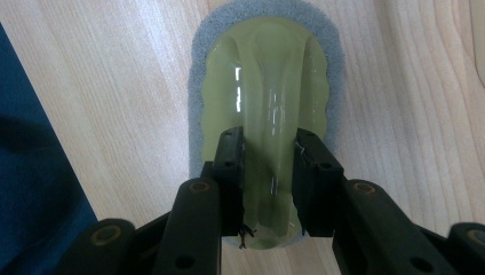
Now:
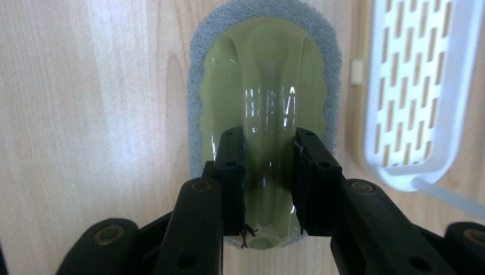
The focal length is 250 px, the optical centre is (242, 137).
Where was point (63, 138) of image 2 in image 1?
[139, 136]
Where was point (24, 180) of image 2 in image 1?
[116, 185]
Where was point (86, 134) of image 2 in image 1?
[159, 127]
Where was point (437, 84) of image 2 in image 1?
out of view
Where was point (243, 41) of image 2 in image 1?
moved
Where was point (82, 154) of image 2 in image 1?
[161, 149]
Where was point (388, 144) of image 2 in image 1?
out of view
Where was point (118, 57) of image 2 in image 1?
[173, 37]
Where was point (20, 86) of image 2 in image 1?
[92, 93]
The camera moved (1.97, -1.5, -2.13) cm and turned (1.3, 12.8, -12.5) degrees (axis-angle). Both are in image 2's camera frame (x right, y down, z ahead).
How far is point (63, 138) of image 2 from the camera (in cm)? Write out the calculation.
Same point in image 1: (139, 136)
Lens distortion: small
With the camera's turn undone = (139, 136) rotated by (-1.3, -12.8, 12.5) degrees = (69, 110)
Parallax in y = 110 - 138 = -28 px
Pixels from centre = 110 - 137 = -27 px
Depth = (focal length * move down - pixels from centre * move ahead) / parallax = (250 * (-1.5) - (-27) * (-2.13)) / (-28) = (-375 - 57.51) / (-28) = -432.51 / (-28) = 15.4 cm
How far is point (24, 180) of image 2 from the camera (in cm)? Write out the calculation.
Same point in image 1: (116, 185)
Lens distortion: small
With the camera's turn undone = (116, 185) rotated by (-1.3, -12.8, 12.5) degrees = (25, 159)
Parallax in y = 159 - 180 = -21 px
Pixels from centre = 159 - 137 = 22 px
Depth = (focal length * move down - pixels from centre * move ahead) / parallax = (250 * (-1.5) - 22 * (-2.13)) / (-21) = (-375 - (-46.86)) / (-21) = -328.14 / (-21) = 15.6 cm
